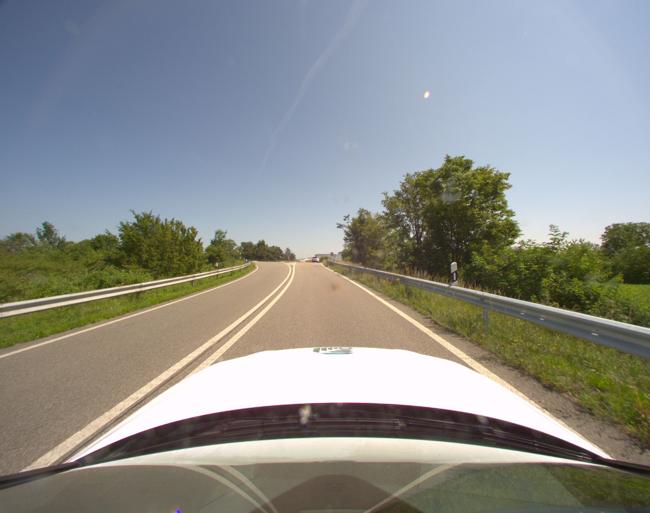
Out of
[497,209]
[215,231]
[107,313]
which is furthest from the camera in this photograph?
[215,231]

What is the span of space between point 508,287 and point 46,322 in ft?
45.2

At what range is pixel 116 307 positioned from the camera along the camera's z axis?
799 cm

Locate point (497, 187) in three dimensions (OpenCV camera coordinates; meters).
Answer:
(8.27, -3.29, 11.98)

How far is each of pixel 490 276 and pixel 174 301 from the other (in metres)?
12.9

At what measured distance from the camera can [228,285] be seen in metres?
14.1

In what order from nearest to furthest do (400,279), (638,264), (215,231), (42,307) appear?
(42,307) → (400,279) → (215,231) → (638,264)

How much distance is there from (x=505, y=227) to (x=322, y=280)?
10277 mm

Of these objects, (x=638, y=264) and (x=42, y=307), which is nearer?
(x=42, y=307)

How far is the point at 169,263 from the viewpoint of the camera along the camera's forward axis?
17.7 m

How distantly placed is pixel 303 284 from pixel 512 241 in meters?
11.4

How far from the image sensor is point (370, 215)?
34182mm

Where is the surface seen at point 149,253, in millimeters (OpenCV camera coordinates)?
(-13118, -96, 17691)

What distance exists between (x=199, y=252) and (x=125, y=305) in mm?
10445

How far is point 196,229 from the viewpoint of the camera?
19967 mm

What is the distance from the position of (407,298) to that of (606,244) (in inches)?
3244

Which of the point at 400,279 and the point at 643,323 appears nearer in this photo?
the point at 643,323

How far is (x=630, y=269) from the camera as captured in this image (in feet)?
144

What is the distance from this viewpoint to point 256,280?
54.2 ft

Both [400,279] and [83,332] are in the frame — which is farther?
[400,279]

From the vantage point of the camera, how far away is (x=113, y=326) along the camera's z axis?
6.09m

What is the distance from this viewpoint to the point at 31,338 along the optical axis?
17.0ft

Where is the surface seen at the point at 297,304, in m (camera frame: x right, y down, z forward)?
(-1.03, 1.58, 7.82)
